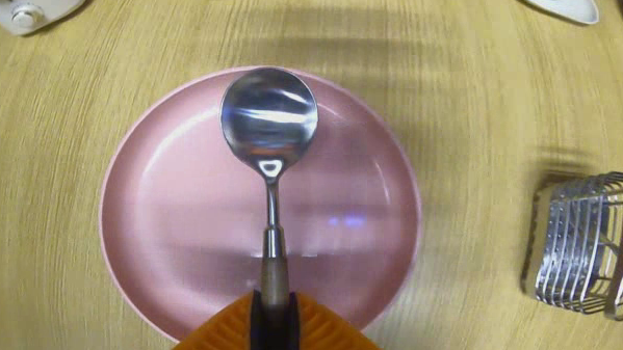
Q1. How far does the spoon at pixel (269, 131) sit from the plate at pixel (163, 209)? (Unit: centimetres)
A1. 12.3 cm

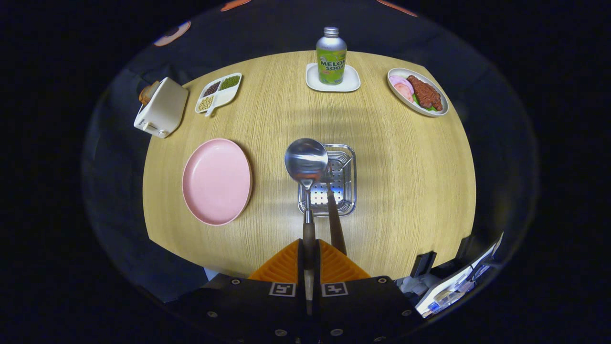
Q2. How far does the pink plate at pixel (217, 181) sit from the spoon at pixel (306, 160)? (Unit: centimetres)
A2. 26.4 cm

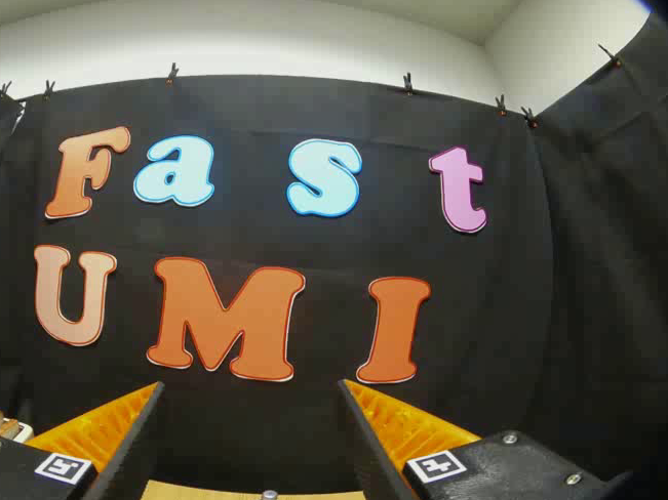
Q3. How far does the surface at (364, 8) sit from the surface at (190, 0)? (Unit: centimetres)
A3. 113.0 cm

